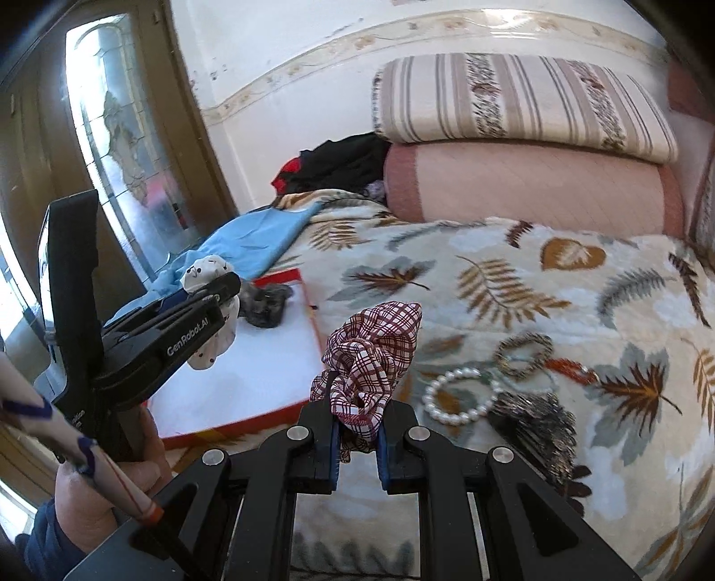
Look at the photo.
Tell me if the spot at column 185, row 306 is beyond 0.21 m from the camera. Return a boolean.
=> False
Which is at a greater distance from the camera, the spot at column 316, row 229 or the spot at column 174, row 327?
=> spot at column 316, row 229
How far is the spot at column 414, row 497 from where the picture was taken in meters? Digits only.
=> 0.17
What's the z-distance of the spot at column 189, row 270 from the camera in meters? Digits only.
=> 0.18
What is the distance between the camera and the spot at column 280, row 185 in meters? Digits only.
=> 0.95
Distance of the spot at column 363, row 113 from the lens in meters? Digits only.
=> 0.76
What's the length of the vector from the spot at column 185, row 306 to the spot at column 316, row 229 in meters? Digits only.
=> 0.53
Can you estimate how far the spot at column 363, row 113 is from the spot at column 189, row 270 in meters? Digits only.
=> 0.87
